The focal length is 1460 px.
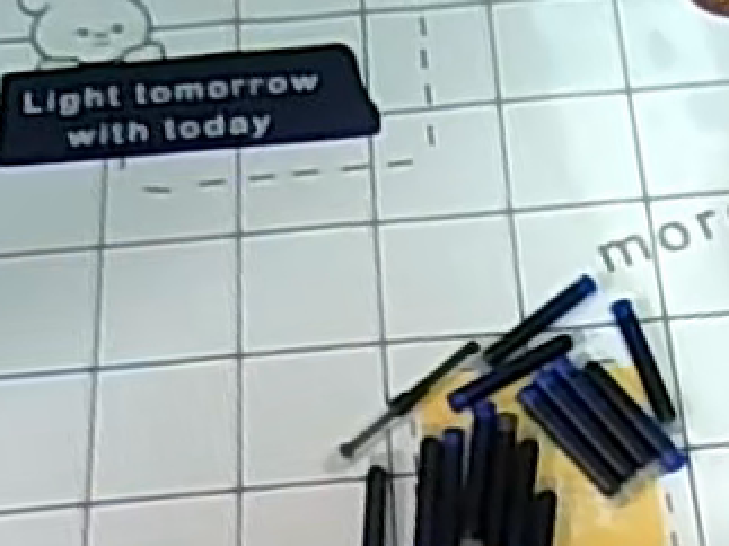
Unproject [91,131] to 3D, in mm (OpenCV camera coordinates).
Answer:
(-100, -52, 560)

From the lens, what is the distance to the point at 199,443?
1.590 feet

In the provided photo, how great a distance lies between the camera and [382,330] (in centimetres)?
50.0

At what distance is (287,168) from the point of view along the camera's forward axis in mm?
541

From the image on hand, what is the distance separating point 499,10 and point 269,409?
0.617 ft

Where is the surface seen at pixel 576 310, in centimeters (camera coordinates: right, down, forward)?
(7.3, 1.3, 49.3)

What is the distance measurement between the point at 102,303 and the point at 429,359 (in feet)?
0.385

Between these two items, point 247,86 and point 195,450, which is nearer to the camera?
point 195,450

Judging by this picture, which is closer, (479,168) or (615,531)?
(615,531)

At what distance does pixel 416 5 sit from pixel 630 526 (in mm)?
230

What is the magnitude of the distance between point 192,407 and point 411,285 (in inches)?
3.33

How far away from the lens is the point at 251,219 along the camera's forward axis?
530 millimetres

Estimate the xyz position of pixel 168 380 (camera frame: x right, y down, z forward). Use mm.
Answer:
(-65, 36, 500)

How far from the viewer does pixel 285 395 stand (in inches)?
19.28

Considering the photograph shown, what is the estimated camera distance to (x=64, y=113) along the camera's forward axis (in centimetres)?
56.6

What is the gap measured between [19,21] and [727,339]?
0.302 meters

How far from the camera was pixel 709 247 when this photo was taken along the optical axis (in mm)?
503

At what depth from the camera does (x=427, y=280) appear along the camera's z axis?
508 mm

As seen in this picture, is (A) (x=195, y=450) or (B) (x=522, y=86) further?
(B) (x=522, y=86)

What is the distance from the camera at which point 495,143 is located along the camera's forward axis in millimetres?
538

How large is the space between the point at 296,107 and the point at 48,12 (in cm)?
11.1
